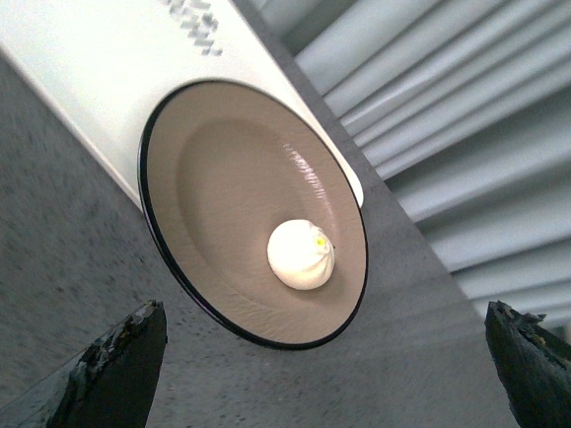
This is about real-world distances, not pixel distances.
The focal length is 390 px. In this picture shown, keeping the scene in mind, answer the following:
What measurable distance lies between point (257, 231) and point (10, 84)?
0.728ft

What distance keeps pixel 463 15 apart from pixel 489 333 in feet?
1.408

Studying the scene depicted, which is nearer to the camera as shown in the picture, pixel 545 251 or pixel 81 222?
pixel 81 222

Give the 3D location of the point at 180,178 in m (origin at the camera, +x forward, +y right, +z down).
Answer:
(0.307, -0.081, -0.027)

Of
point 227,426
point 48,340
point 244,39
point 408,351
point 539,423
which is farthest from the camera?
point 244,39

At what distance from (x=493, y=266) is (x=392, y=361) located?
305mm

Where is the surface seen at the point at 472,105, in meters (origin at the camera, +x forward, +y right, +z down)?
(0.483, 0.230, -0.134)

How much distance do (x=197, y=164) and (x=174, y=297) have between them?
11.0cm

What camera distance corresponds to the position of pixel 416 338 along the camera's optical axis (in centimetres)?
45.5

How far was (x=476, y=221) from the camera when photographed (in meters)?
0.580

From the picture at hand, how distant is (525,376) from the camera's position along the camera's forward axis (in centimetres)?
8.4

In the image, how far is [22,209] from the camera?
25.6 centimetres

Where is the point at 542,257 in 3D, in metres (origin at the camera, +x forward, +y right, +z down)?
(0.571, 0.379, 0.065)

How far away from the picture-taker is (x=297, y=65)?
53.4 centimetres

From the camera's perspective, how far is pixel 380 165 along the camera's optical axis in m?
0.579

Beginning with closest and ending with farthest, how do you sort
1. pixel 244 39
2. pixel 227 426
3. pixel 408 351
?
pixel 227 426 < pixel 408 351 < pixel 244 39

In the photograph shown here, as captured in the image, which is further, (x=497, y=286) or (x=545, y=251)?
(x=497, y=286)

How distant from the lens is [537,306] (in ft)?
2.048

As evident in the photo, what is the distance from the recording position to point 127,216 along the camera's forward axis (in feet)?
0.969

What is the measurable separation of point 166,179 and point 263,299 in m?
0.117

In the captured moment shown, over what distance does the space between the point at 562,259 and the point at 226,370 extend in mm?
525

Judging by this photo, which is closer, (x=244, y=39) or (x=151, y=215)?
(x=151, y=215)

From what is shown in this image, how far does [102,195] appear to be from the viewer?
0.958 ft
